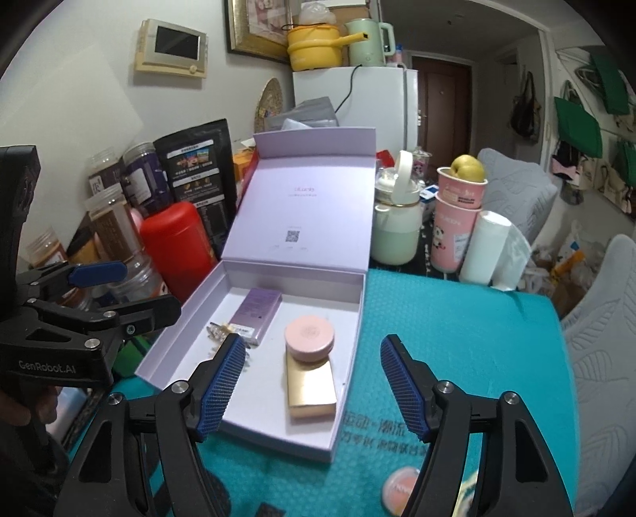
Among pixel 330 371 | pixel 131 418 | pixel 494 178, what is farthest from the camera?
pixel 494 178

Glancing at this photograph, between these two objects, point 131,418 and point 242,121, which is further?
point 242,121

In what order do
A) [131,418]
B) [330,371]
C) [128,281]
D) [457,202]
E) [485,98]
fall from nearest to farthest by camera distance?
[131,418] → [330,371] → [128,281] → [457,202] → [485,98]

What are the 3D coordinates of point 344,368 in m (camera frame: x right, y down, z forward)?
(0.036, 0.111, 0.263)

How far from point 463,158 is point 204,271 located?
1.415 feet

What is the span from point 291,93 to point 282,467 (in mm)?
1310

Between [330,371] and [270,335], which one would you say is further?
[270,335]

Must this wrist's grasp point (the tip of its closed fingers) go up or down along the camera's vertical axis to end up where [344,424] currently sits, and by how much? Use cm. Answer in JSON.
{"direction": "down", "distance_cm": 11.8}

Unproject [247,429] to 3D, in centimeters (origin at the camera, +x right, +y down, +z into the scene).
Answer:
(-5.3, 12.9, 16.6)

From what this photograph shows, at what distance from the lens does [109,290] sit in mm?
272

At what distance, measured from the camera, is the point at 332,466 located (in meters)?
0.176

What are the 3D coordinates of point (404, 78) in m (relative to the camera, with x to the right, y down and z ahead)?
(0.349, -0.731, 0.667)

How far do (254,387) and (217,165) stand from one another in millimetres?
349

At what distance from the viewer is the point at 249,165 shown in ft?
1.326

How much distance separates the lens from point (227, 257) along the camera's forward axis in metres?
0.361

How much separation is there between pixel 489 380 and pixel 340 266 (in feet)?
0.812

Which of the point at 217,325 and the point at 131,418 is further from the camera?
the point at 217,325

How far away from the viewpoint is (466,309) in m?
0.306

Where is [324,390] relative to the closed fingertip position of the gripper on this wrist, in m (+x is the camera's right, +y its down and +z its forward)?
(0.010, 0.072, 0.075)

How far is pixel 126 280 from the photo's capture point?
0.828 ft

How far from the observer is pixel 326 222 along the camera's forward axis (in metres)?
0.348

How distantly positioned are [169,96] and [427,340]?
2.354 ft

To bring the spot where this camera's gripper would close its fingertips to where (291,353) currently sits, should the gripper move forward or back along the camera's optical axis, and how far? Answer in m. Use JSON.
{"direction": "forward", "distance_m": 0.101}

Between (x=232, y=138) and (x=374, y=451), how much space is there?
0.832 meters

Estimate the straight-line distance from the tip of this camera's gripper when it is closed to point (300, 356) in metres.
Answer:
0.106

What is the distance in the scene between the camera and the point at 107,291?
0.885ft

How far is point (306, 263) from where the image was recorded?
330mm
